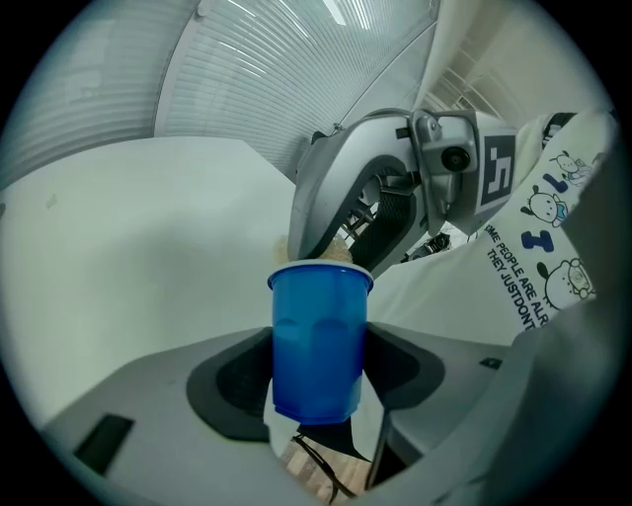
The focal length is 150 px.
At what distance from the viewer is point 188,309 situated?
117mm

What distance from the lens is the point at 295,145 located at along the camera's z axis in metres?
0.759

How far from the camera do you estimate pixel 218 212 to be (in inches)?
8.20

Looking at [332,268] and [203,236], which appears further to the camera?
[203,236]

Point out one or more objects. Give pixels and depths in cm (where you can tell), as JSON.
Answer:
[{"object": "blue plastic cup", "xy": [319, 336], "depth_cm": 7.9}, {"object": "white slatted wall", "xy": [258, 70]}]

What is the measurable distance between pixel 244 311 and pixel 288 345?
0.095 m

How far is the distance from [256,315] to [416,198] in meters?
0.192

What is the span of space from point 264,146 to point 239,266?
26.06 inches

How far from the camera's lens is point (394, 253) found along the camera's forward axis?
4.18 inches

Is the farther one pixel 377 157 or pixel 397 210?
pixel 397 210

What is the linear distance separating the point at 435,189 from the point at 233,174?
354 millimetres

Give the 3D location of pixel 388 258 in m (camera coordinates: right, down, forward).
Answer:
(0.056, 0.006, 0.106)

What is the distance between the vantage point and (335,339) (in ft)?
0.263

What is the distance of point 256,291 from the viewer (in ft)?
0.579

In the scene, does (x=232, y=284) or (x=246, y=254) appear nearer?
(x=232, y=284)

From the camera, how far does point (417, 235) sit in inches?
4.30

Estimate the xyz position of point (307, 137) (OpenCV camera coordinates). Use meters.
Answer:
(-0.042, -0.678, 0.773)

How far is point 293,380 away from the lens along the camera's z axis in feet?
0.242
